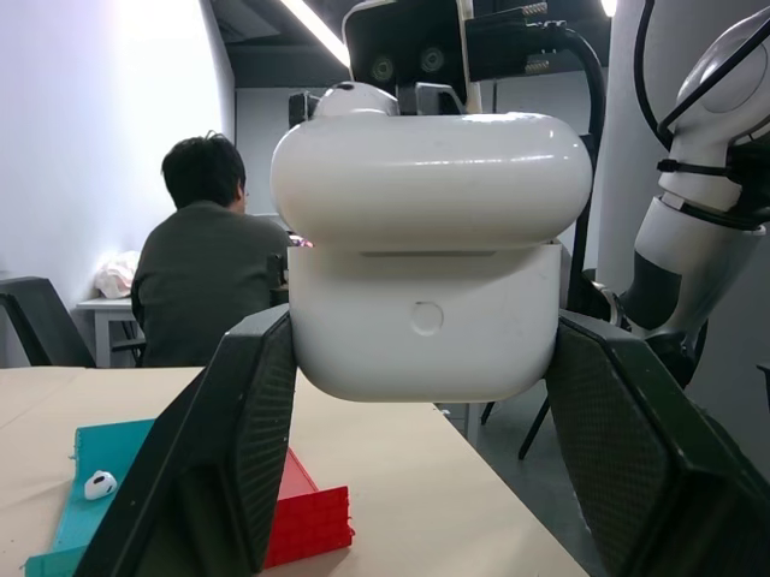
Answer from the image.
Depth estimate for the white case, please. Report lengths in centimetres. About 8.5 centimeters
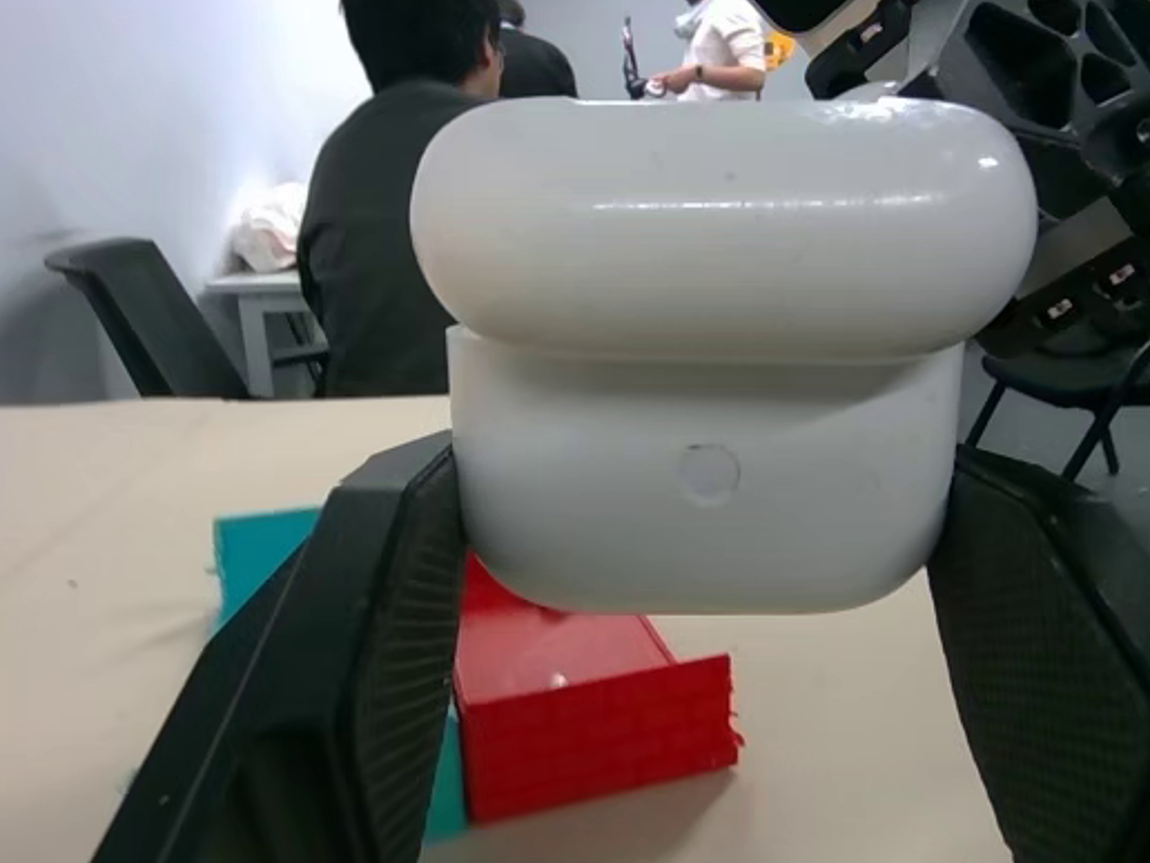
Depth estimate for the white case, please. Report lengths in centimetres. About 7.9 centimeters
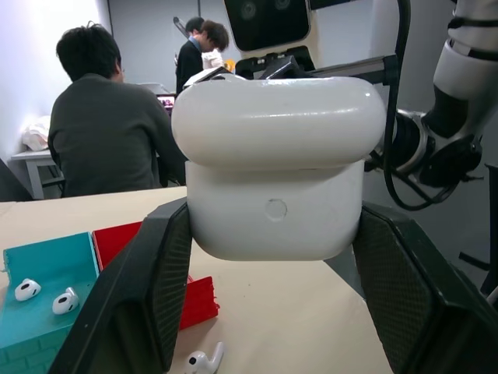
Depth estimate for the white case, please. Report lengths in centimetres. About 8.3 centimeters
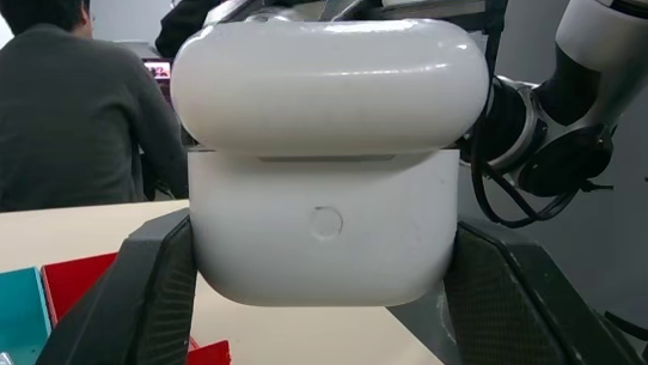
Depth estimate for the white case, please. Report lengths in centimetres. About 8.3 centimeters
